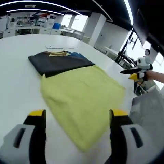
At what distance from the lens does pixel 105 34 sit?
13.935ft

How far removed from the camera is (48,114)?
139 mm

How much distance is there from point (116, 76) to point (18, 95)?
0.526 metres

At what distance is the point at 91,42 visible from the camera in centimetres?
412.9

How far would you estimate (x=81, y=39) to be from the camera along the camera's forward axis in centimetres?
250.5

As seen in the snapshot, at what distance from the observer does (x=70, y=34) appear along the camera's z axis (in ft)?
8.442

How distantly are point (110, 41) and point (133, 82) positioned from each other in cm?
485.5

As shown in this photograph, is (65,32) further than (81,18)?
No

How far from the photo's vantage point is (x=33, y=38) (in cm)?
49.8

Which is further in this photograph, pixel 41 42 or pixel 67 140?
pixel 41 42

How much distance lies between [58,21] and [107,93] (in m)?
8.159

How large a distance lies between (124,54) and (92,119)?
96.3 cm

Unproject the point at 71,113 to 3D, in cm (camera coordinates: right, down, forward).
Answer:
(-2.4, 7.7, 16.3)

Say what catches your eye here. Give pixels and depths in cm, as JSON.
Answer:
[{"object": "thin white strip", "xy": [58, 47], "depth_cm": 46.9}, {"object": "flat yellow-green rectangular sheet", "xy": [82, 99], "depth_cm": 21.0}]

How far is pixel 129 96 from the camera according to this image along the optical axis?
0.346 metres

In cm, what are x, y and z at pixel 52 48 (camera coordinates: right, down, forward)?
(-19.8, -22.9, 42.2)

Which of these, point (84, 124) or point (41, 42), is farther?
point (41, 42)

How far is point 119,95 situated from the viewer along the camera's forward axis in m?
0.304
